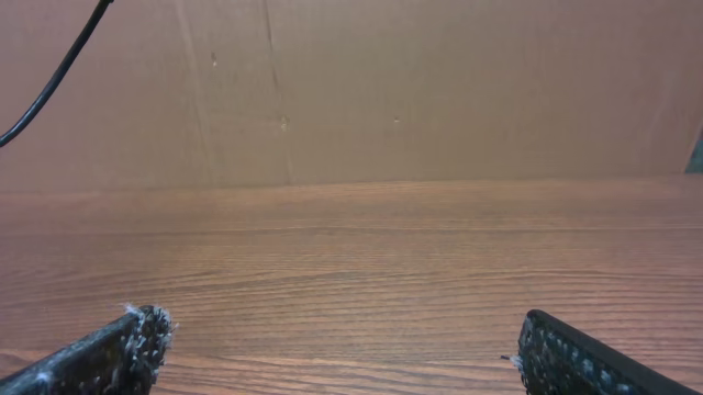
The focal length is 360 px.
Operator: What's the z-distance of the brown cardboard wall at pixel (385, 89) from the camera, in centimeters?
Robot: approximately 57.1 centimetres
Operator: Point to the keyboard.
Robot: keyboard not found
